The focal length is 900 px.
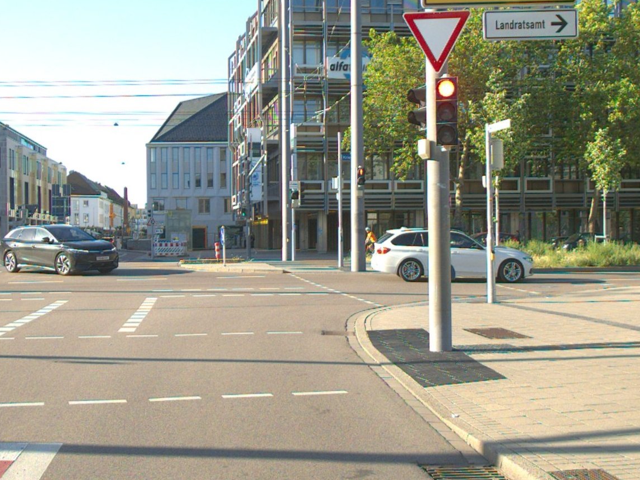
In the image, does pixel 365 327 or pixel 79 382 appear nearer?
pixel 79 382

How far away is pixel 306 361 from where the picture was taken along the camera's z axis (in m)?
10.5

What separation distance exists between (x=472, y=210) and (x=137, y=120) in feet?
136

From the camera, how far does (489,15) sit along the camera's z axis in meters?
11.2

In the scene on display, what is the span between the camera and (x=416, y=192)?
225 feet

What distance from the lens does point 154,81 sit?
1313 inches

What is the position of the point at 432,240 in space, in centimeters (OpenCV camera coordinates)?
(318, 3, 2589)

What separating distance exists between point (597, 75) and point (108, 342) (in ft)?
194

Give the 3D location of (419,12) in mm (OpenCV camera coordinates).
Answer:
(1241, -2717, 11371)

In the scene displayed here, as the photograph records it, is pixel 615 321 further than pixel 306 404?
Yes

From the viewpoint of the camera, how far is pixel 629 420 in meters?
7.20

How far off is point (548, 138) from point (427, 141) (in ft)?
31.8

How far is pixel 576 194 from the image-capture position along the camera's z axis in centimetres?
6997

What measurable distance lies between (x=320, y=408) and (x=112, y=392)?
2.03 metres

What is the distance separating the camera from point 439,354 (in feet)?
36.4

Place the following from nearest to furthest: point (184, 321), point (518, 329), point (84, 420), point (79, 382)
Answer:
point (84, 420), point (79, 382), point (518, 329), point (184, 321)

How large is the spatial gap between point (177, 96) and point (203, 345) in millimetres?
26420

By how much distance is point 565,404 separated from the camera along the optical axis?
7.81 meters

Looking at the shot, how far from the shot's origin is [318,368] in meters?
10.0

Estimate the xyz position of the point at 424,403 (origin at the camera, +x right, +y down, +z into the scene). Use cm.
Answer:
(94, 140, 823)

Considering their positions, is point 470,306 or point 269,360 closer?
point 269,360

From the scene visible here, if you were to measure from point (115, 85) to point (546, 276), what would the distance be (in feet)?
55.5

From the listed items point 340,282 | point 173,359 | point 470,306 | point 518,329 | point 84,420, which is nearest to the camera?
point 84,420
